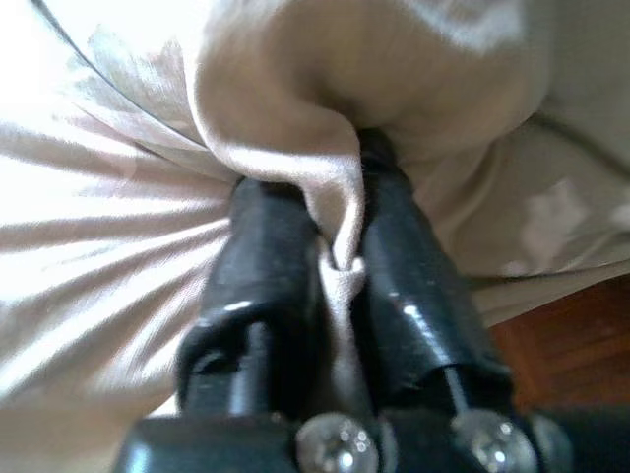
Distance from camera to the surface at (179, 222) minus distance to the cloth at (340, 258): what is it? The gap is 30 mm.
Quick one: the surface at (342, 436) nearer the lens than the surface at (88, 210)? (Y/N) Y
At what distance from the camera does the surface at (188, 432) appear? Somewhere near 55 mm.
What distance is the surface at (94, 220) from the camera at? Somewhere near 89 mm.
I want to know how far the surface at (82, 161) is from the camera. The camera is 87 mm from the surface at (82, 161).
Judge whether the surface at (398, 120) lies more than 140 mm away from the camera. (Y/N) N
